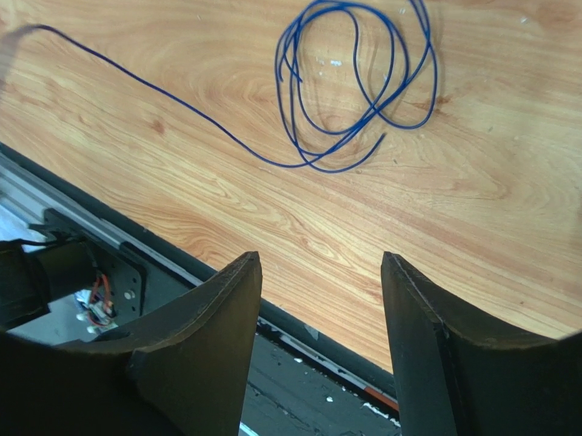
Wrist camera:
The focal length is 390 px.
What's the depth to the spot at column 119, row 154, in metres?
0.432 metres from the camera.
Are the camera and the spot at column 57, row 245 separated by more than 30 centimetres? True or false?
True.
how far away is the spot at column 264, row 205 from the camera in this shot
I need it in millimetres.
About 335 millimetres from the camera.
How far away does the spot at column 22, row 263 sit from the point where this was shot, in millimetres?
It's roughly 425 millimetres from the lens.
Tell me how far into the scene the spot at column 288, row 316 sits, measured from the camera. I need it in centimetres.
Close to 36.8 centimetres.
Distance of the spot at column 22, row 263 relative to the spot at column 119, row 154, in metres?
About 0.149 metres apart.
